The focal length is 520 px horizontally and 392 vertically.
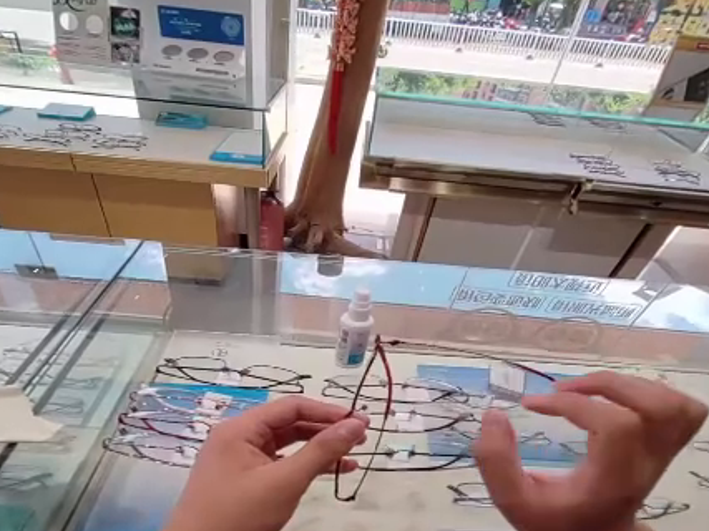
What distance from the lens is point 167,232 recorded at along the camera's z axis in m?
2.100

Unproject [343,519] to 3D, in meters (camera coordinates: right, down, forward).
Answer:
(-0.012, 0.384, 0.522)

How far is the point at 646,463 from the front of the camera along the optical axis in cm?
21.4

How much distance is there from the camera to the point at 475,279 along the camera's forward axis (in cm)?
301.7

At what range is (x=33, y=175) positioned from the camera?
1916mm

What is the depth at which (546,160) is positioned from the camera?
7.215 ft

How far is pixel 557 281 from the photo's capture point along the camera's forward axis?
3.307m

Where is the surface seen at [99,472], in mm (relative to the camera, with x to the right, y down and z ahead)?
(-305, 322, 550)

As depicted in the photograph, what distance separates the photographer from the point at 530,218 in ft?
7.343

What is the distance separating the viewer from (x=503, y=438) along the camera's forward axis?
0.247 m

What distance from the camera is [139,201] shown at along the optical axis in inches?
76.53
